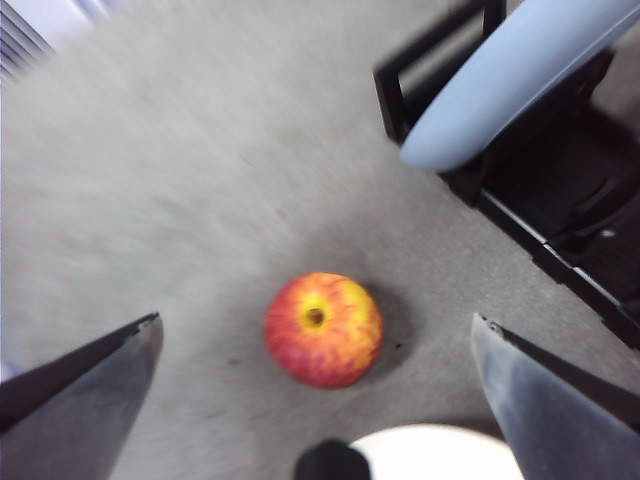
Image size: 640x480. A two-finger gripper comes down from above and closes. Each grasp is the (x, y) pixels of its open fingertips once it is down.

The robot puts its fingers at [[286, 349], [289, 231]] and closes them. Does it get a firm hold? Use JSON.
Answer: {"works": false, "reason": "finger_hits_object"}

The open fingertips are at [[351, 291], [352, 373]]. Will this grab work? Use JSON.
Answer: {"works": false, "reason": "too_narrow"}

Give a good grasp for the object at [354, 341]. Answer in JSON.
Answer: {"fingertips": [[284, 390], [373, 279]]}

